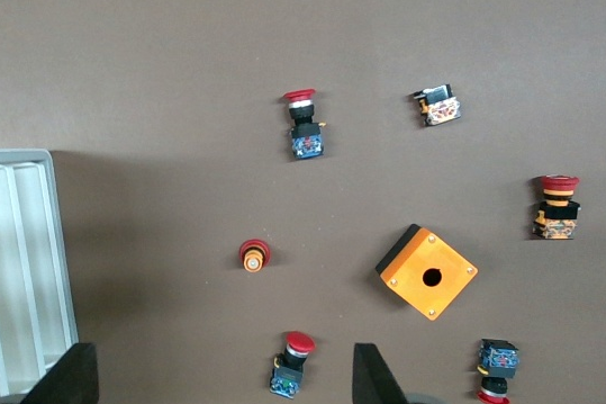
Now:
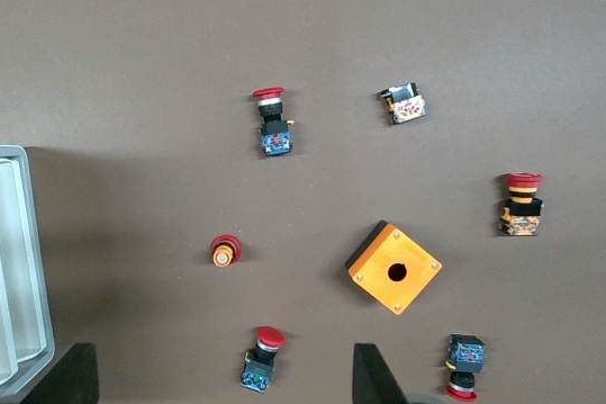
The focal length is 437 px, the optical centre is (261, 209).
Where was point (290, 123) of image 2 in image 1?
[322, 125]
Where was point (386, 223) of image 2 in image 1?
[418, 227]
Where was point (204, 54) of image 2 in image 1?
[233, 55]
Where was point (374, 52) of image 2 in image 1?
[407, 52]
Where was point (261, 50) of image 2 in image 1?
[291, 50]
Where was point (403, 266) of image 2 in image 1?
[438, 271]
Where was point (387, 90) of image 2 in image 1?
[421, 92]
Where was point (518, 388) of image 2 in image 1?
[552, 394]
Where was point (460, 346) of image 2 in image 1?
[493, 351]
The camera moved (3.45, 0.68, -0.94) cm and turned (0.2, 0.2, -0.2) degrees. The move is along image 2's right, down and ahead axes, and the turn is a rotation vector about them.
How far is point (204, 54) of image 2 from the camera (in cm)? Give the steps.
Same point in image 1: (233, 55)
Lens distortion: small
Without the rotation = (233, 55) rotated by (-0.2, -0.2, 0.2) degrees = (232, 57)
Parallax in x = 232 - 204 = 28 px
Pixels from centre = 232 - 261 = -29 px
Depth = (focal length × move right - pixels from centre × move ahead) / parallax = (437 × 3.45 - (-29) × (-0.94)) / 28 = (1507.65 - 27.26) / 28 = 1480.39 / 28 = 52.9 cm
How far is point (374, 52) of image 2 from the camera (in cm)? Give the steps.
Same point in image 1: (407, 52)
Lens distortion: small
Without the rotation = (407, 52) rotated by (-0.2, -0.2, 0.2) degrees = (406, 54)
Parallax in x = 406 - 374 = 32 px
Pixels from centre = 406 - 261 = 145 px
Depth = (focal length × move right - pixels from centre × move ahead) / parallax = (437 × 3.45 - 145 × (-0.94)) / 32 = (1507.65 - (-136.3)) / 32 = 1643.95 / 32 = 51.4 cm
